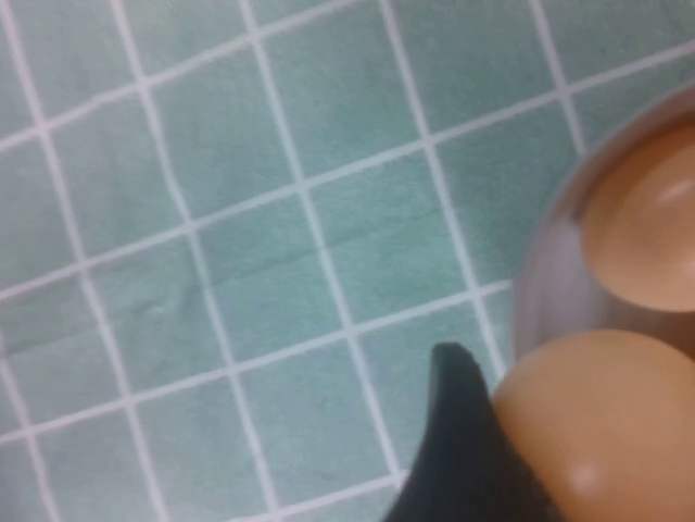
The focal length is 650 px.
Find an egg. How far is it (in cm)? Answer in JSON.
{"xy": [637, 216], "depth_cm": 16.2}
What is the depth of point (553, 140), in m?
0.196
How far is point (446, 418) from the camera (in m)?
0.087
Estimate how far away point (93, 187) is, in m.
0.226
